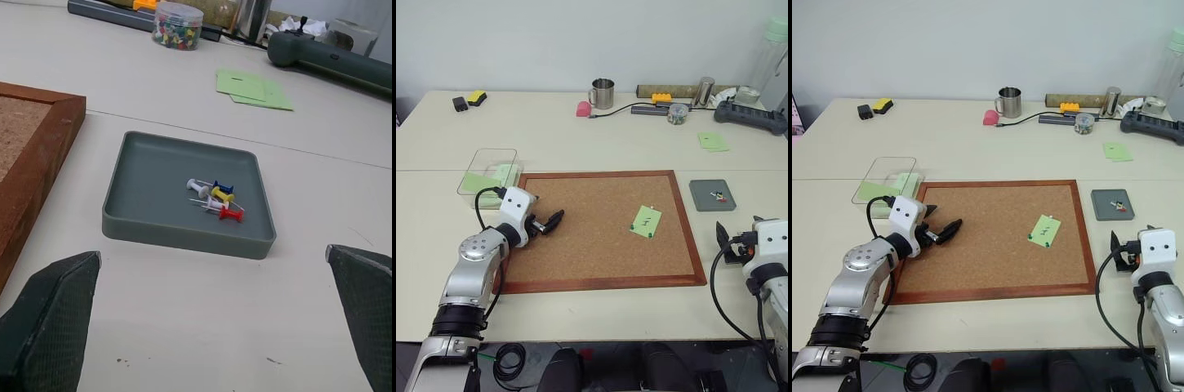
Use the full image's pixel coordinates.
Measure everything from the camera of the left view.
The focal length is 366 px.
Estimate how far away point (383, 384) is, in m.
0.075
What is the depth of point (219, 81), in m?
0.392
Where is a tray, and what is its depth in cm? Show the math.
Location: (137, 194)
Edges: (110, 183), (269, 206)
Size in pixels = √((269 − 110)² + (206 − 183)²) = 161 px
Physical size ≈ 9.3 cm
Depth = focal length × physical size / size in pixels = 366 × 9.3 / 161 = 21.1 cm
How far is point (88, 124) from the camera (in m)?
0.266
